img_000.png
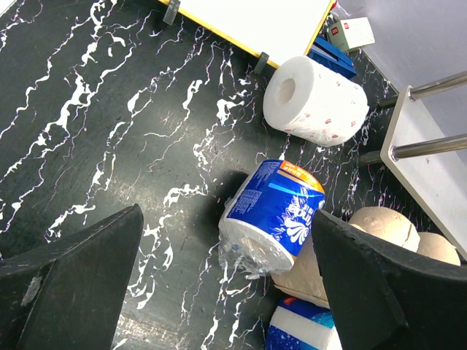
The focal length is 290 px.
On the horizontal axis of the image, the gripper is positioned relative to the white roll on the left.
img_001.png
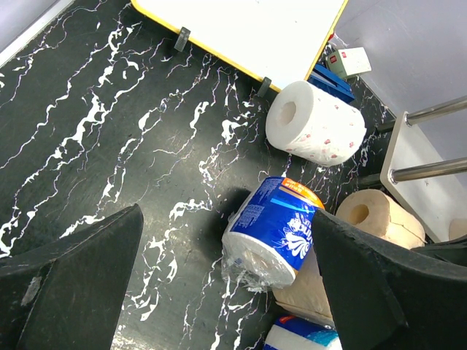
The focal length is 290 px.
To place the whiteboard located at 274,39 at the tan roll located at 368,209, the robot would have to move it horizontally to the right in the image.
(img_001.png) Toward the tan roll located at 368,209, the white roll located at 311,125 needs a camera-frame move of 12.1 centimetres to the right, 12.7 centimetres down and 8.3 centimetres forward.
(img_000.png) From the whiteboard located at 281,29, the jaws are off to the left as seen in the photo.
